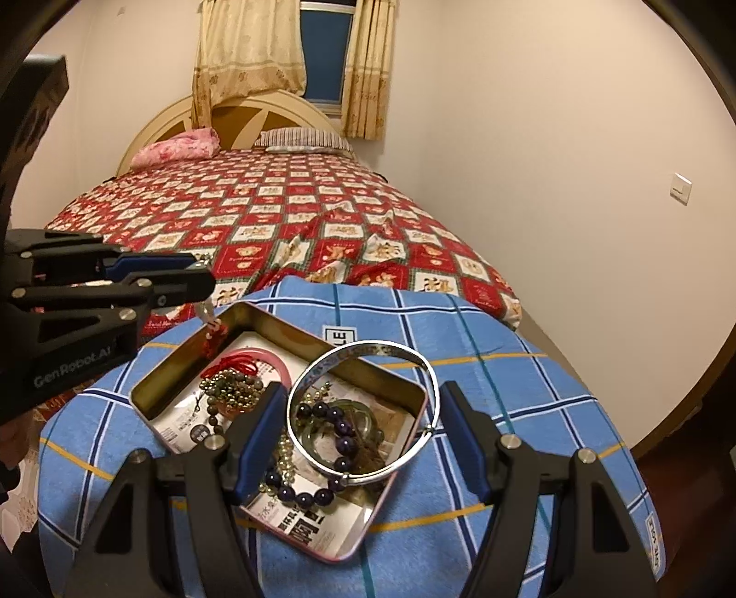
- Distance, the spot at (239, 278) to the spot at (330, 324)? Give it in m. Just the number.
= 0.174
- The spot at (330, 324) vs the spot at (239, 278): is the first one farther from the camera?
= no
- How far into the scene is the spot at (175, 209), counting from the camera? Give it in m. Just the number.
= 0.618
- Camera distance of the spot at (534, 190)? Give it in m. Just the number.
= 1.102
- How much distance separates the camera from the spot at (300, 88)? Give it in m. Just the number.
= 1.553
- How far is the spot at (493, 229) from me, looking through this camera? Give it in m. Just the number.
= 1.451
- What's the distance to the spot at (232, 123) from the camera position? Give it in m. Just the number.
= 1.538
- What is the true 3D distance from the spot at (493, 229) to the spot at (232, 123)? Give it in m. Just the number.
= 1.903
